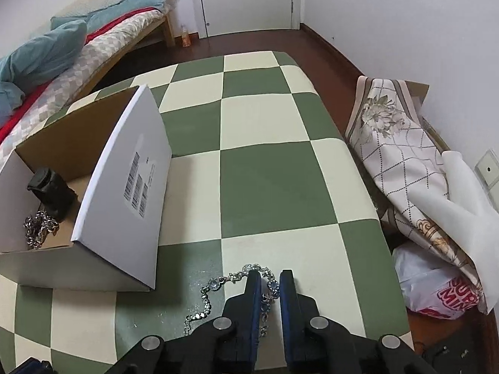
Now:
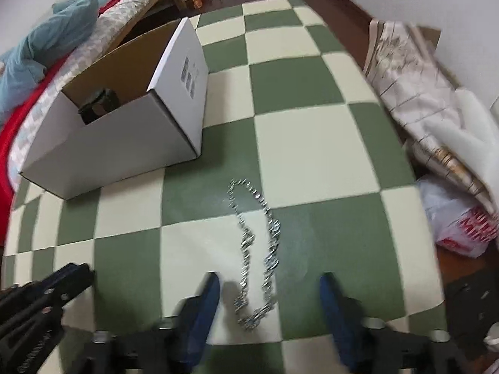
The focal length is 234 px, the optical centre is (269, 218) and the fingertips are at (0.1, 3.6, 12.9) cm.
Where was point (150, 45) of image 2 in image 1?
[104, 116]
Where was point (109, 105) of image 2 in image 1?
[56, 193]
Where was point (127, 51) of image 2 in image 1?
[80, 119]
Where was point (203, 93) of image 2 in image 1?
[161, 193]
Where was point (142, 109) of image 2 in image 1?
[70, 256]
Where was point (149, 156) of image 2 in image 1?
[95, 281]
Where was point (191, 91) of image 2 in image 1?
[141, 204]
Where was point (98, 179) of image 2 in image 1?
[47, 283]
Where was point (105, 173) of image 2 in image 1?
[53, 282]
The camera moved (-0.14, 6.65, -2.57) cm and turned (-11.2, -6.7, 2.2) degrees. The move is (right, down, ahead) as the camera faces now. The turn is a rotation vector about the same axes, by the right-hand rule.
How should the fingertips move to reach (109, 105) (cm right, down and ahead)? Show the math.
Same point in image 1: (56, 193)
Lens distortion: too large to triangulate
Estimated depth ~ 16.0 cm
Right of the camera ~ -15.0 cm
Down from the camera ~ -10.5 cm
Offset = (right, down, depth) - fingertips = (-15.0, -10.5, 16.0) - (0.1, 3.6, 12.9) = (-15.1, -14.1, 3.1) cm
If I closed now, would that point be between the fingertips? no
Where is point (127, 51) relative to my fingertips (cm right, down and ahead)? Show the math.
Same point in image 1: (80, 119)
Lens distortion: too large to triangulate
Estimated depth ~ 15.4 cm
Right of the camera ~ -14.1 cm
Down from the camera ~ -16.6 cm
Offset = (right, down, depth) - fingertips = (-14.1, -16.6, 15.4) - (0.1, 3.6, 12.9) = (-14.2, -20.2, 2.5) cm
If I closed now, would that point be between the fingertips? no
